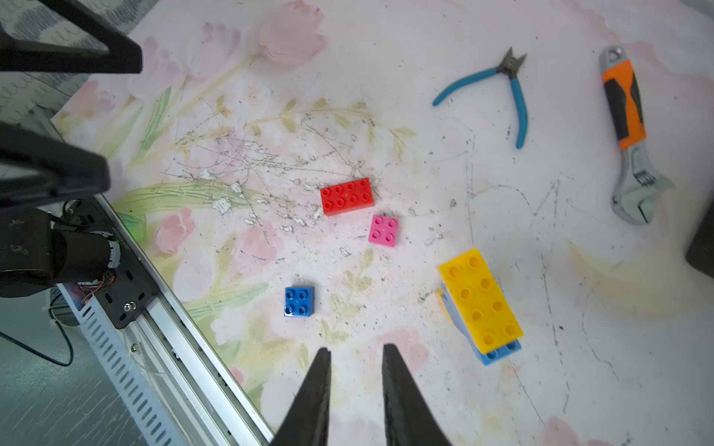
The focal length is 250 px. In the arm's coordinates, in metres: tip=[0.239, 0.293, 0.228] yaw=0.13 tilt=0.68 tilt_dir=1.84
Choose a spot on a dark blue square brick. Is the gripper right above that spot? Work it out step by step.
Dark blue square brick: at (298, 296)
Going straight down, the gripper lands at: (374, 302)
Error right in the picture ≈ -0.089 m
Error up in the picture ≈ 0.007 m
Picture right, in the arm's axes = (cos(yaw), sin(yaw)) = (cos(0.13), sin(0.13)) = (0.992, 0.130)
Picture up, in the arm's axes = (-sin(yaw), cos(yaw)) = (-0.130, 0.992)
Move = error right × picture right + error up × picture up = -0.089 × (0.992, 0.130) + 0.007 × (-0.130, 0.992) = (-0.089, -0.005) m
New position = tip + move = (0.239, 0.293) + (-0.089, -0.005) = (0.150, 0.288) m
Length of the move = √((-0.089)² + (-0.005)²) = 0.089 m
Lined up (within 0.02 m)? 0.089 ≥ 0.02, so no
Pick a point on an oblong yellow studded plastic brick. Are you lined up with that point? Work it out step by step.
Oblong yellow studded plastic brick: at (472, 287)
Going straight down, the gripper lands at: (374, 302)
Error right in the picture ≈ 0.077 m
Error up in the picture ≈ 0.023 m
Picture right, in the arm's axes = (cos(yaw), sin(yaw)) = (cos(0.13), sin(0.13)) = (0.992, 0.130)
Picture up, in the arm's axes = (-sin(yaw), cos(yaw)) = (-0.130, 0.992)
Move = error right × picture right + error up × picture up = 0.077 × (0.992, 0.130) + 0.023 × (-0.130, 0.992) = (0.073, 0.033) m
New position = tip + move = (0.239, 0.293) + (0.073, 0.033) = (0.312, 0.326) m
Length of the move = √(0.073² + 0.033²) = 0.080 m
Lined up (within 0.02 m)? 0.080 ≥ 0.02, so no
